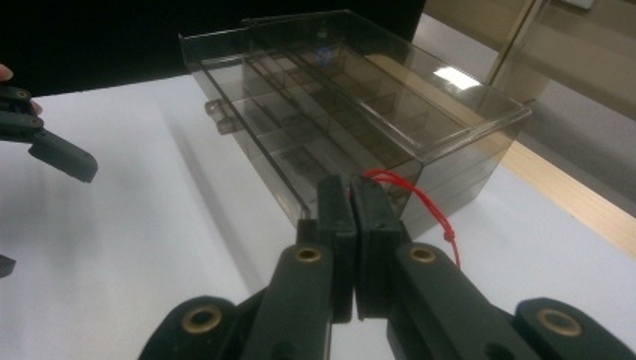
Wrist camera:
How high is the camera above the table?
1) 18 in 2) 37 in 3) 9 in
3)
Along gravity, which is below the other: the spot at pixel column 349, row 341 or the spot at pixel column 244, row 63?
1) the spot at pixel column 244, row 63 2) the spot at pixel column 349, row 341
2)
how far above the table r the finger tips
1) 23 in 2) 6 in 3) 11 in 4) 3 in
2)
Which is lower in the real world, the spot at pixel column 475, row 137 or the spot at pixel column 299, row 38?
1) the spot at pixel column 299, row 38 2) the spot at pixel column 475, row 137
1)
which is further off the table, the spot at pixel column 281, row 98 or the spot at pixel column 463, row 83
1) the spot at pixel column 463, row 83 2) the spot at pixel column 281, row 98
1)
